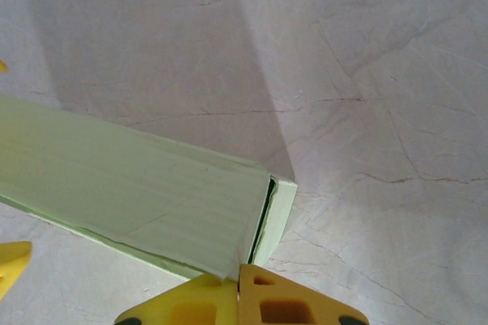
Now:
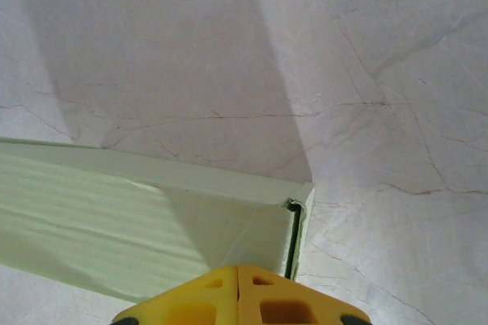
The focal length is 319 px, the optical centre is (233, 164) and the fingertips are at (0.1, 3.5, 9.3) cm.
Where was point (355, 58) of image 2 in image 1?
[333, 59]
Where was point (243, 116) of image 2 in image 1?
[229, 113]
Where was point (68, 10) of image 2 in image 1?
[66, 15]
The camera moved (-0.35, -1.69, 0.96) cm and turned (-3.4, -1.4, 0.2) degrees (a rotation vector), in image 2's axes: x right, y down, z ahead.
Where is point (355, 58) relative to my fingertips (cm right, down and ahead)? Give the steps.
Same point in image 1: (333, 59)
Lens distortion: small
Corrected for the turn = (333, 59) rotated by (3.4, 1.4, -0.2) degrees = (344, 36)
Shift in y = 36 - 58 = -22 px
Pixels from centre = 36 - 164 = -128 px
Depth = (focal length * move down - pixels from centre * move ahead) / shift = (319 * (-1.69) - (-128) * 0.96) / (-22) = (-539.11 - (-122.88)) / (-22) = -416.23 / (-22) = 18.9 cm
Right of the camera = (x - centre x) * depth / focal length = (355 - 233) * 18.9 / 319 = 7.2 cm
Down from the camera = (y - centre y) * depth / focal length = (58 - 164) * 18.9 / 319 = -6.3 cm
From the fingertips = (right, down, depth) - fingertips = (7.2, -6.3, 18.9) - (0.1, 3.5, 9.3) = (7.1, -9.8, 9.6) cm
Would the fingertips close on that exact spot? no
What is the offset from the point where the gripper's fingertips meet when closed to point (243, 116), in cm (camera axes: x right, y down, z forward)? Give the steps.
Same point in image 1: (229, 113)
Lens distortion: small
Corrected for the turn = (229, 113) rotated by (3.4, 1.4, -0.2) degrees = (237, 93)
Shift in y = 93 - 116 = -23 px
Pixels from centre = 93 - 164 = -71 px
Depth = (focal length * move down - pixels from centre * move ahead) / shift = (319 * (-1.69) - (-71) * 0.96) / (-23) = (-539.11 - (-68.16)) / (-23) = -470.95 / (-23) = 20.5 cm
Right of the camera = (x - centre x) * depth / focal length = (243 - 233) * 20.5 / 319 = 0.6 cm
Down from the camera = (y - centre y) * depth / focal length = (116 - 164) * 20.5 / 319 = -3.1 cm
From the fingertips = (right, down, depth) - fingertips = (0.6, -3.1, 20.5) - (0.1, 3.5, 9.3) = (0.5, -6.6, 11.2) cm
Would the fingertips close on that exact spot? no
